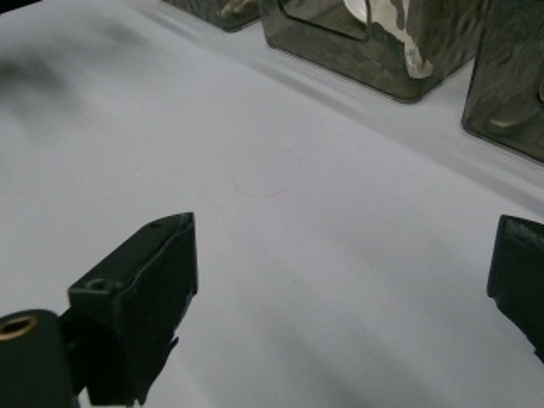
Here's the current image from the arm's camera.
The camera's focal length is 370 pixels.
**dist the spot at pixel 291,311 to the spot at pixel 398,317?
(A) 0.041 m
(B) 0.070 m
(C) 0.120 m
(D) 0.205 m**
A

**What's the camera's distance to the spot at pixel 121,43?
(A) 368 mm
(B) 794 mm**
A

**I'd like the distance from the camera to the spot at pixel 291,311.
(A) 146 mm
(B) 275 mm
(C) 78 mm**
A

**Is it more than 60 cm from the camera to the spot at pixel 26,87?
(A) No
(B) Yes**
A

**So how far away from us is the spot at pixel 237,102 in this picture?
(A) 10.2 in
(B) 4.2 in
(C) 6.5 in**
A

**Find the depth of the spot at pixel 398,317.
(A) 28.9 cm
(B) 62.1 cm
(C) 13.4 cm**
C

